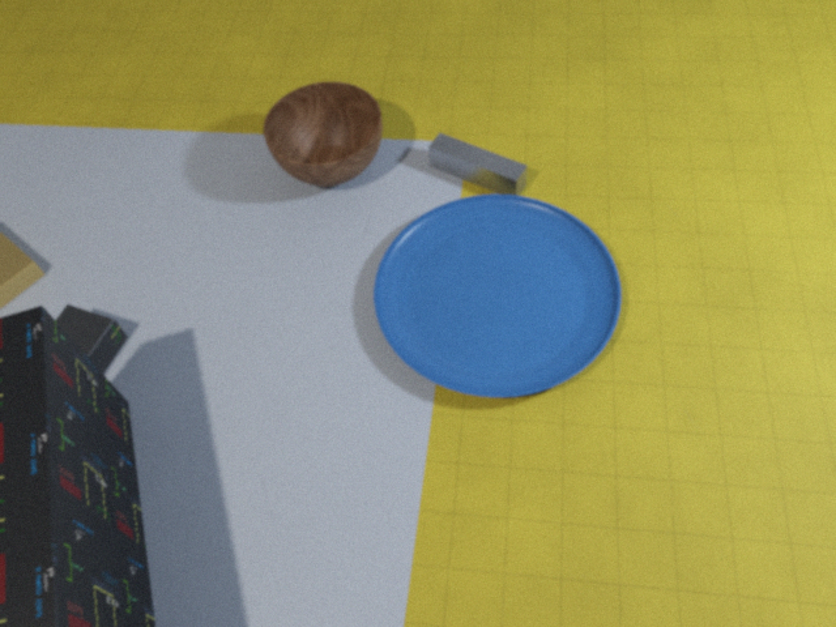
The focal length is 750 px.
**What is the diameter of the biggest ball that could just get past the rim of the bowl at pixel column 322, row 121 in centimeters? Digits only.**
8.3

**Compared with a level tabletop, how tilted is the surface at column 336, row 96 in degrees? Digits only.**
81

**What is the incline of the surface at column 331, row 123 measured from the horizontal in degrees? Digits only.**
53

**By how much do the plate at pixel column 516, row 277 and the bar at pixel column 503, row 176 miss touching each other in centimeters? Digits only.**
0.6

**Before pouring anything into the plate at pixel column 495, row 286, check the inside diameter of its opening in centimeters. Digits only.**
15.8

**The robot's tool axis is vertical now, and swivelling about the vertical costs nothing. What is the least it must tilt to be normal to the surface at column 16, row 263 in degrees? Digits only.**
0

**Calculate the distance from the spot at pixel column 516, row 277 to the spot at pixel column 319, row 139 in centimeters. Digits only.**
19.9

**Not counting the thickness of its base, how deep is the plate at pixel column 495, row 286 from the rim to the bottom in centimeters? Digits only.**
0.9

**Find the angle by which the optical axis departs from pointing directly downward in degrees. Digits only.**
33

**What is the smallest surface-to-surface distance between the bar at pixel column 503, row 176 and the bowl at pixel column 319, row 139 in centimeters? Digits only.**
3.5

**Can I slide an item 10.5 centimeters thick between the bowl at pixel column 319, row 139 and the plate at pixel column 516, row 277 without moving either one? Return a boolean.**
false

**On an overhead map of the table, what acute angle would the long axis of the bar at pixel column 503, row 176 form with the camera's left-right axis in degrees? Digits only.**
31

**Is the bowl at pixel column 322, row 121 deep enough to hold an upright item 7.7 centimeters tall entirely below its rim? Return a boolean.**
false

